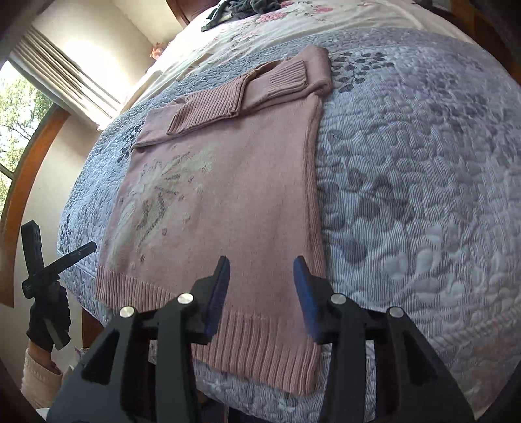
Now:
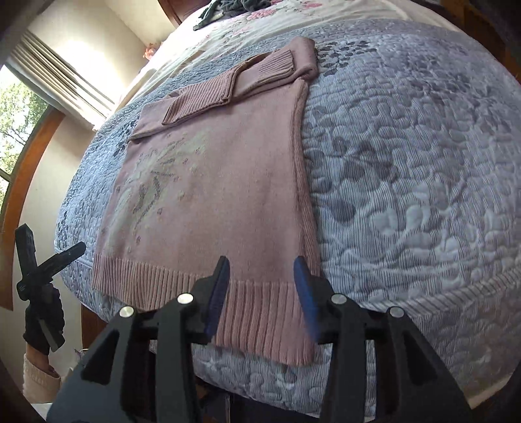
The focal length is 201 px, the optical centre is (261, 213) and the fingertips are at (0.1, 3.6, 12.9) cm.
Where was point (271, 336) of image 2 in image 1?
[275, 367]
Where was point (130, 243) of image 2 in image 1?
[134, 260]
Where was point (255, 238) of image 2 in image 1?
[263, 272]
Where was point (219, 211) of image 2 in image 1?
[226, 240]
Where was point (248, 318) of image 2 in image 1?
[254, 349]
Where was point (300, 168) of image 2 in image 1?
[313, 202]
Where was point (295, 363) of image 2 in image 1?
[298, 392]
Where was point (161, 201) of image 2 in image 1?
[165, 221]
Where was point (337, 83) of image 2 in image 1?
[354, 103]
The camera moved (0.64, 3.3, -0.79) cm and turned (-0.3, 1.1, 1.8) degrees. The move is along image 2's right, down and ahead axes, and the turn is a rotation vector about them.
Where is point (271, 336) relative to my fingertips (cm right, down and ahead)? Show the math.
Match in image 1: (275, 367)
Lens distortion: too large to triangulate
Estimated depth ~ 15.9 cm
Right of the camera ~ 0.9 cm
Down from the camera ~ 11.4 cm
From the fingertips = (right, down, depth) - fingertips = (0.9, 11.4, 15.9) - (0.1, 3.6, 12.9) = (0.8, 7.8, 3.0) cm
Between the fingers? no
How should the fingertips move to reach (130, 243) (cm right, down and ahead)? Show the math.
Match in image 1: (134, 260)
Lens distortion: too large to triangulate
Estimated depth ~ 28.3 cm
Right of the camera ~ -22.0 cm
Down from the camera ~ 5.0 cm
From the fingertips = (right, down, depth) - fingertips = (-22.0, 5.0, 28.3) - (0.1, 3.6, 12.9) = (-22.1, 1.4, 15.4) cm
Between the fingers? no
